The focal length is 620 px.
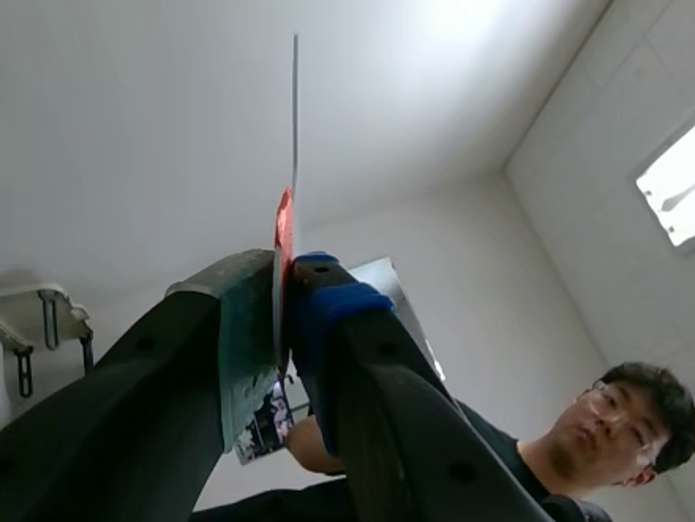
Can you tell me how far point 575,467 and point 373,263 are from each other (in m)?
1.609

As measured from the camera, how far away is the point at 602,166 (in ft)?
6.796

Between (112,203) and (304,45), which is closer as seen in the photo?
(304,45)

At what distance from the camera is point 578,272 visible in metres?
2.409

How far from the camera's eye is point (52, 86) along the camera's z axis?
1.340 meters

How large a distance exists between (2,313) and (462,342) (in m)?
1.672

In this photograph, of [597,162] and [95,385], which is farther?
[597,162]

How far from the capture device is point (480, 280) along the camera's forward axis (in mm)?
2547

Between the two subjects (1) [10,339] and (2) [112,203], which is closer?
(2) [112,203]

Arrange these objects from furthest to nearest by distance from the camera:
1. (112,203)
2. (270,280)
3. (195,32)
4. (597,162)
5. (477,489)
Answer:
1. (597,162)
2. (112,203)
3. (195,32)
4. (270,280)
5. (477,489)

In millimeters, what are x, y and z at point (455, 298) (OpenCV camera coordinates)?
(439, 151, 2527)

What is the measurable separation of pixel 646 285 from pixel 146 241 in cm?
169.8

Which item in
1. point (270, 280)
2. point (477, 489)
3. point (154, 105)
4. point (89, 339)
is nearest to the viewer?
point (477, 489)

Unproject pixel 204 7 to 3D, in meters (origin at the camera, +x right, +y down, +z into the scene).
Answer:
(-0.302, -0.535, 1.293)

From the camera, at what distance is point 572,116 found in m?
2.130

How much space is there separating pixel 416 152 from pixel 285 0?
996 mm

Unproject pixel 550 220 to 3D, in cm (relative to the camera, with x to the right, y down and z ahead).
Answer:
(80.9, -16.1, 247.1)

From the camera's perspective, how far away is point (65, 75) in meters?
1.324

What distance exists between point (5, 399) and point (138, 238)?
0.773 metres

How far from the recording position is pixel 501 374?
96.01 inches

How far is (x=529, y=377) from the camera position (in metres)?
2.435

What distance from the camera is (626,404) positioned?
998mm

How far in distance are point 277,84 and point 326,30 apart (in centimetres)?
20.4
